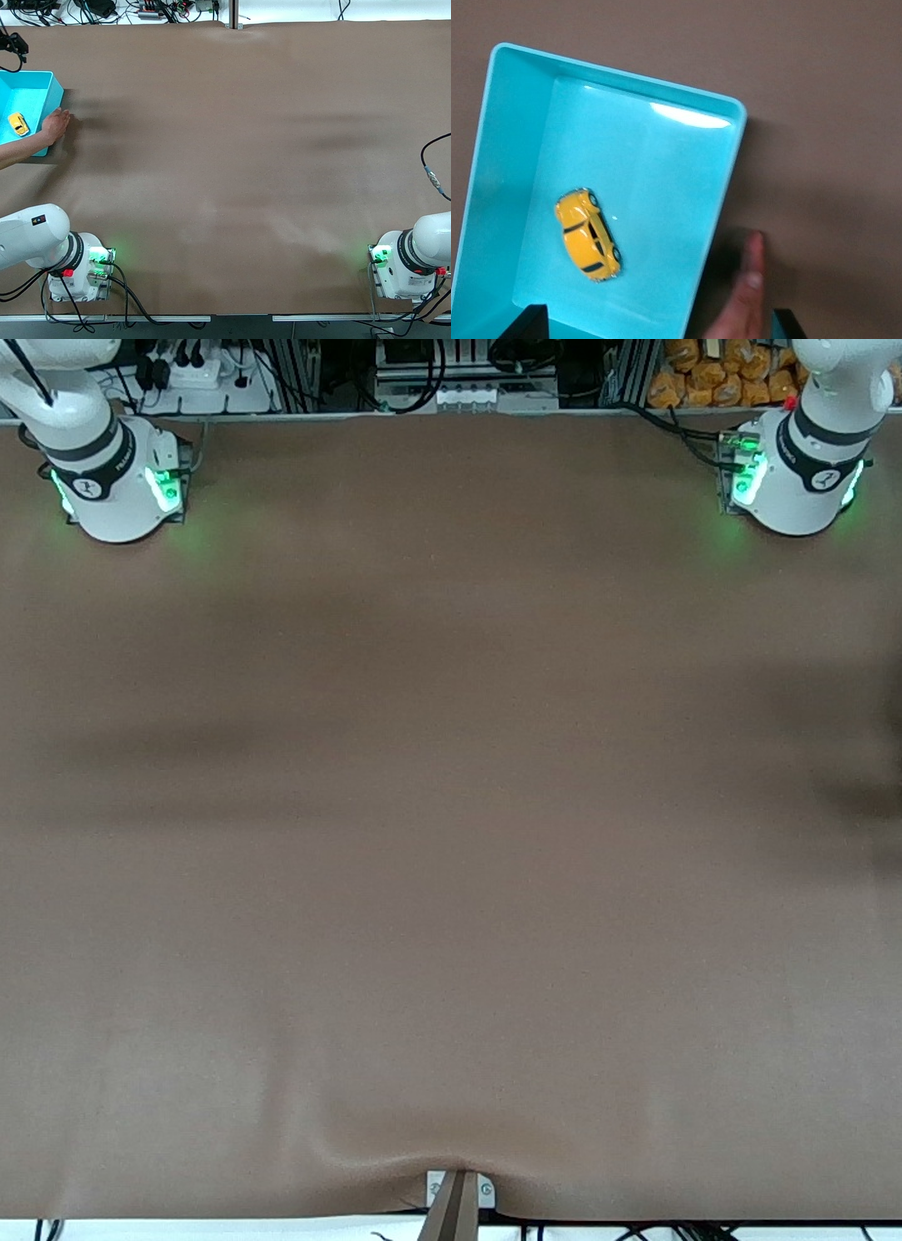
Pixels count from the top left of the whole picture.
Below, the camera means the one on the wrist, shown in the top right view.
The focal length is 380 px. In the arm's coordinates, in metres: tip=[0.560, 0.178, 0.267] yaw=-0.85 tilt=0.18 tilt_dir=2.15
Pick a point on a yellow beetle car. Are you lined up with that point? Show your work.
Yellow beetle car: at (588, 235)
Spot straight below the gripper: (708, 245)
Gap right in the picture ≈ -0.141 m
Gap up in the picture ≈ -0.005 m (as if seen from straight overhead; perspective puts the point's pixel above the landing spot)
Picture right, in the arm's axes = (cos(yaw), sin(yaw)) = (cos(-0.85), sin(-0.85)) = (0.660, -0.751)
Picture up, in the arm's axes = (-sin(yaw), cos(yaw)) = (0.751, 0.660)
Move = gap right × picture right + gap up × picture up = -0.141 × (0.660, -0.751) + (-0.005) × (0.751, 0.660) = (-0.097, 0.103) m
Target = tip + move = (0.560, 0.178) + (-0.097, 0.103) = (0.463, 0.281) m
Length of the move = √((-0.097)² + 0.103²) = 0.141 m
Lined up (within 0.02 m)? 0.141 ≥ 0.02, so no
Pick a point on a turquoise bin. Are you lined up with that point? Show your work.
Turquoise bin: at (476, 212)
Spot straight below the gripper: (708, 245)
Gap right in the picture ≈ -0.239 m
Gap up in the picture ≈ 0.026 m
Picture right, in the arm's axes = (cos(yaw), sin(yaw)) = (cos(-0.85), sin(-0.85)) = (0.660, -0.751)
Picture up, in the arm's axes = (-sin(yaw), cos(yaw)) = (0.751, 0.660)
Move = gap right × picture right + gap up × picture up = -0.239 × (0.660, -0.751) + 0.026 × (0.751, 0.660) = (-0.138, 0.197) m
Target = tip + move = (0.560, 0.178) + (-0.138, 0.197) = (0.422, 0.375) m
Length of the move = √((-0.138)² + 0.197²) = 0.241 m
Lined up (within 0.02 m)? 0.241 ≥ 0.02, so no
